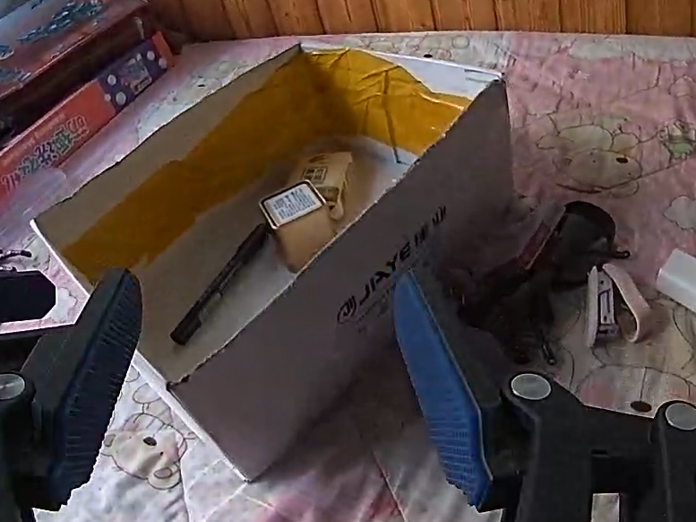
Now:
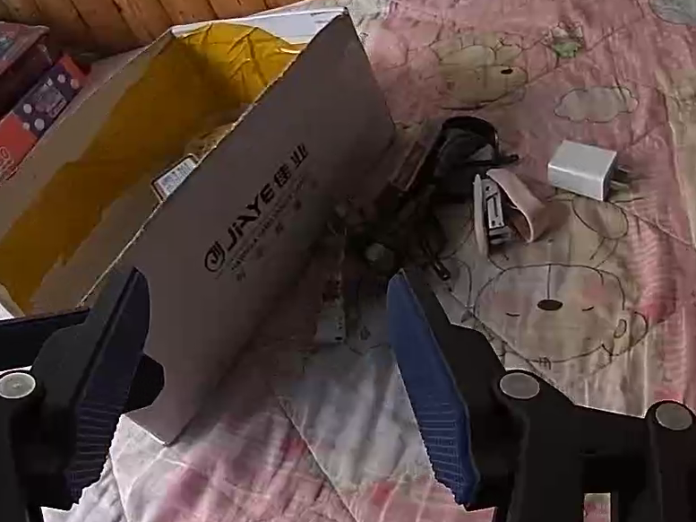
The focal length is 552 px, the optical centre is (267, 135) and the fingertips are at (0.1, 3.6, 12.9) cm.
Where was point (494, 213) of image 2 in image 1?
[607, 309]
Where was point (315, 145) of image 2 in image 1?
[451, 208]
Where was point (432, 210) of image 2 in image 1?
[546, 292]
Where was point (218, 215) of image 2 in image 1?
[359, 269]
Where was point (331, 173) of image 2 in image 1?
[453, 234]
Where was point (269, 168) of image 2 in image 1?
[412, 226]
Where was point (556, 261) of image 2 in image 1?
[652, 365]
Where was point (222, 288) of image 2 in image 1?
[341, 338]
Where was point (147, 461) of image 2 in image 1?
[224, 495]
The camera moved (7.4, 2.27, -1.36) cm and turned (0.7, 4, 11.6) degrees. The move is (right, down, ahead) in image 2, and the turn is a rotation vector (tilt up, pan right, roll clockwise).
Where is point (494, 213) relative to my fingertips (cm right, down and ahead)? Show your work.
Same point in image 1: (607, 309)
Lens distortion: too large to triangulate
Estimated depth ≈ 32.0 cm
Right of the camera ≈ 14.1 cm
Down from the camera ≈ 4.9 cm
From the fingertips = (right, down, depth) - fingertips = (14.1, 4.9, 32.0) - (0.1, 3.6, 12.9) = (14.0, 1.3, 19.1) cm
Would closing now pinch that exact spot? no
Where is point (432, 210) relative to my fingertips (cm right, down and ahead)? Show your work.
Same point in image 1: (546, 292)
Lens distortion: too large to triangulate
Estimated depth ≈ 35.8 cm
Right of the camera ≈ 11.1 cm
Down from the camera ≈ 5.0 cm
From the fingertips = (right, down, depth) - fingertips = (11.1, 5.0, 35.8) - (0.1, 3.6, 12.9) = (11.0, 1.4, 22.9) cm
Would closing now pinch that exact spot? no
